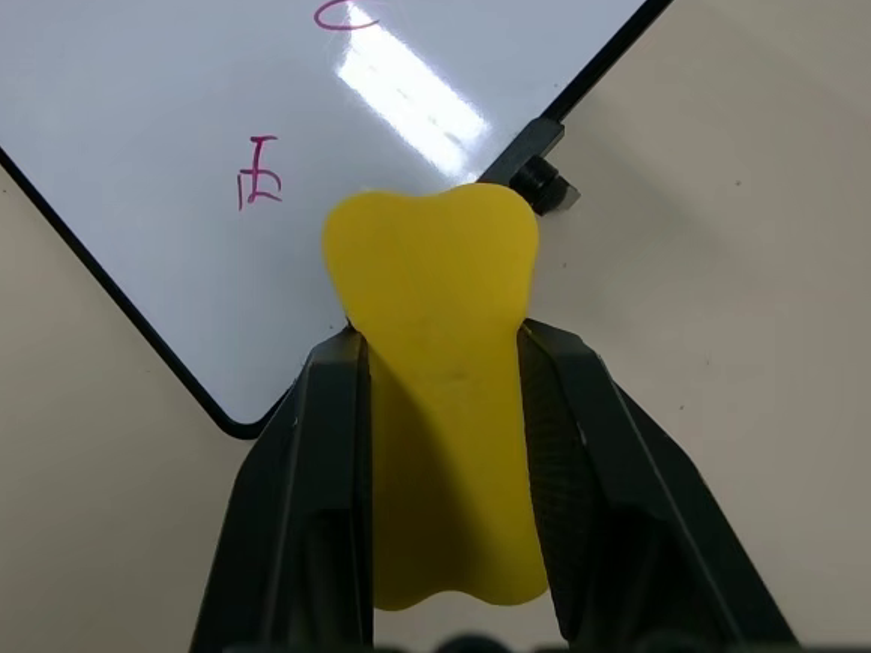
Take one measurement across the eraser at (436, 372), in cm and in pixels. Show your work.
Physical span ~ 6.2 cm
Edges: (428, 196), (446, 590)
Span in pixels = sqrt((446 - 428)**2 + (590 - 196)**2) = 394 px
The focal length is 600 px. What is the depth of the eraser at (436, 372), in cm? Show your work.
Depth = focal length * physical span / span in pixels = 600 * 6.2 / 394 = 9.4 cm
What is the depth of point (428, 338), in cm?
9.4
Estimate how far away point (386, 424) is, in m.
0.093
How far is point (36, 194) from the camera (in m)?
0.224
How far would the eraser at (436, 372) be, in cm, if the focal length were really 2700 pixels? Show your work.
Depth = focal length * physical span / span in pixels = 2700 * 6.2 / 394 = 42.5 cm
